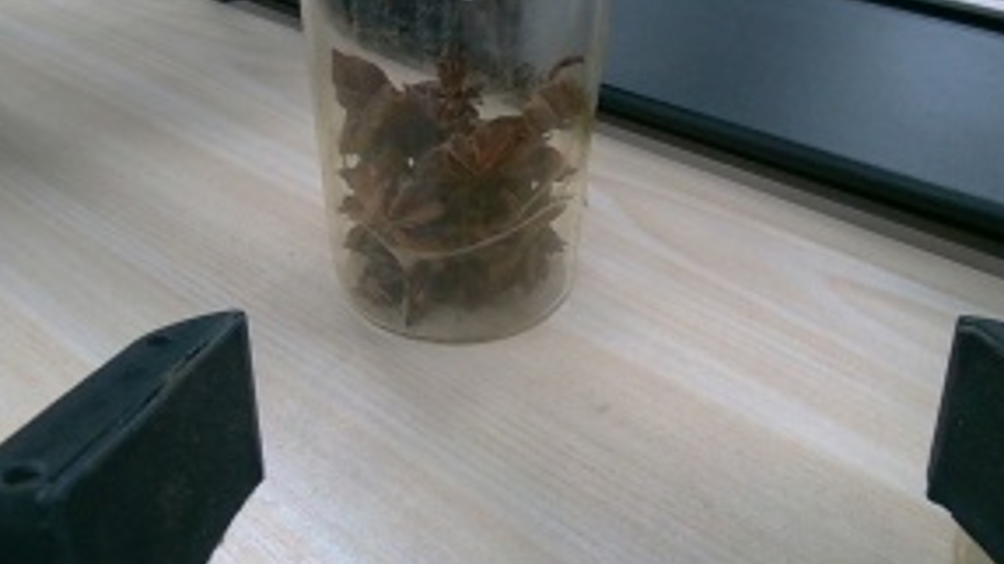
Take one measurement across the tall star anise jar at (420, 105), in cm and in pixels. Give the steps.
Real span ≈ 6.0 cm
Endpoints: (316, 105), (592, 105)
Span in pixels = 592 - 316 = 276 px
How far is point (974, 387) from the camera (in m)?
0.090
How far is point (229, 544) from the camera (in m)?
0.142
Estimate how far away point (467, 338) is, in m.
0.186
